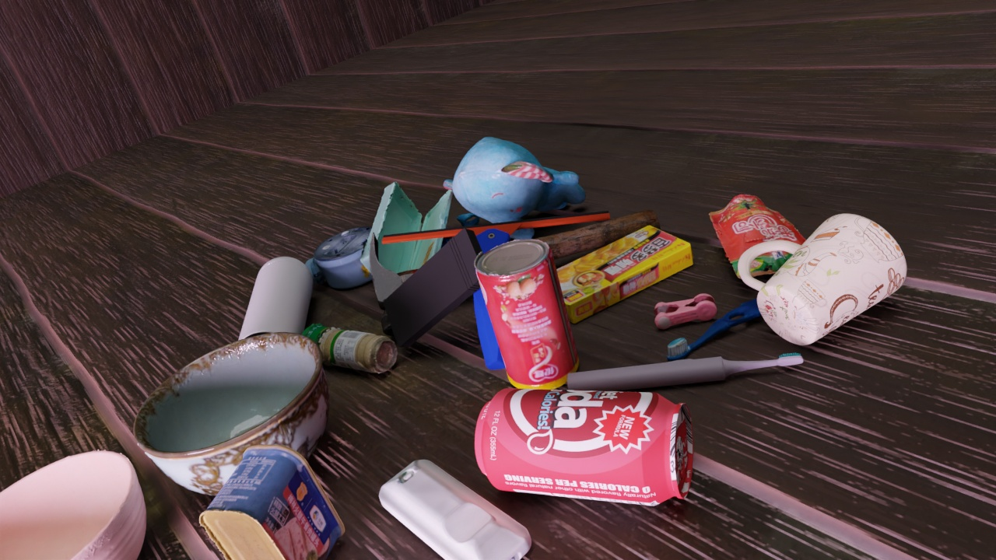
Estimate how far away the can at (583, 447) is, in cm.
50.3
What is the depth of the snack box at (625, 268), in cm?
75.2
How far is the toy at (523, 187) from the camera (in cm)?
90.2
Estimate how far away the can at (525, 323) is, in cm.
62.3
